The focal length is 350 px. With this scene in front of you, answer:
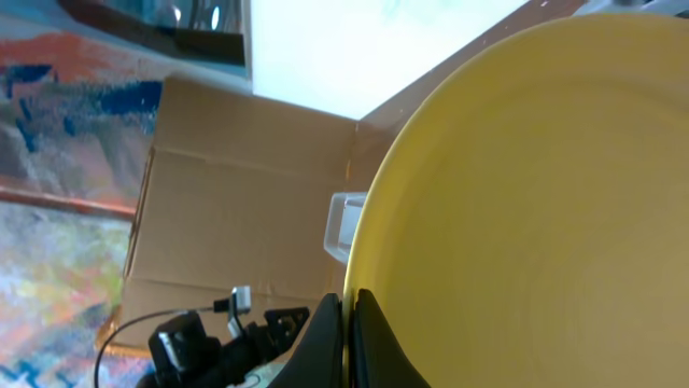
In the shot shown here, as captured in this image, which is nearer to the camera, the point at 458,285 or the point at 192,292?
the point at 458,285

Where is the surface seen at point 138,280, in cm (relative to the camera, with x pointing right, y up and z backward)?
(-59.6, -25.9, -102.0)

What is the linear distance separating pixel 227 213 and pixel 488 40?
0.855 m

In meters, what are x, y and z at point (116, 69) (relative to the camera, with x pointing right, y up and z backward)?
(-0.655, 0.358, -1.009)

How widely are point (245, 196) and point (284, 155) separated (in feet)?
0.586

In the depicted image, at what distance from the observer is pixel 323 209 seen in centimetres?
116.1

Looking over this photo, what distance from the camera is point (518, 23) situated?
443mm

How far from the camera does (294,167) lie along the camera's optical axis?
113.7 cm

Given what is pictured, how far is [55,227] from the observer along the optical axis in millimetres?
984

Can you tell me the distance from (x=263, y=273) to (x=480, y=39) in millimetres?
887

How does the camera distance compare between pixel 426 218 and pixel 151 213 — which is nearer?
pixel 426 218

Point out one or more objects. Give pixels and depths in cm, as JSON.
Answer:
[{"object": "cardboard box", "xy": [237, 204], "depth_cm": 108.6}, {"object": "plate", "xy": [538, 194], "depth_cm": 13.5}]

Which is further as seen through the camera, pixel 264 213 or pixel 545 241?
pixel 264 213

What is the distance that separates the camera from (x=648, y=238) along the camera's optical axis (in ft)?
0.447

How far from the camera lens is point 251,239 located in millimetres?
1098

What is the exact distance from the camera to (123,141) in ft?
3.344

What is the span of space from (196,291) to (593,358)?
1093 millimetres

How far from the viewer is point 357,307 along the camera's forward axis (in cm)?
7.7
